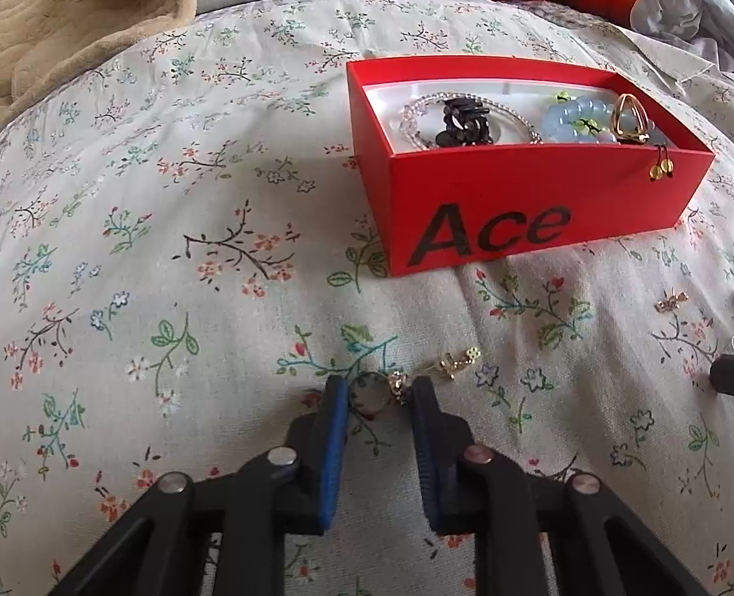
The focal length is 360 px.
Operator: Let me know the depth of the gold earring at (x=454, y=363).
Robot: Estimated at 4.9 in.
Operator: distance from camera to the red box at (x=539, y=211)?
Robot: Its depth is about 4.9 in.
Operator: Say the depth of the spot at pixel (x=472, y=443).
Robot: Approximately 3.3 in.
Operator: The spot at pixel (x=540, y=258) — depth?
Robot: Estimated at 5.5 in.
Operator: Along the viewing direction, how far away is the spot at pixel (x=441, y=318)?
Robot: I'd estimate 5.3 in.
Operator: Is it the spot at pixel (x=99, y=259) or the spot at pixel (x=636, y=287) that's farther from the camera?
Robot: The more distant is the spot at pixel (x=99, y=259).
Operator: Can you tell how far the spot at pixel (x=79, y=223) is from the camera?
Robot: I'd estimate 6.8 in.
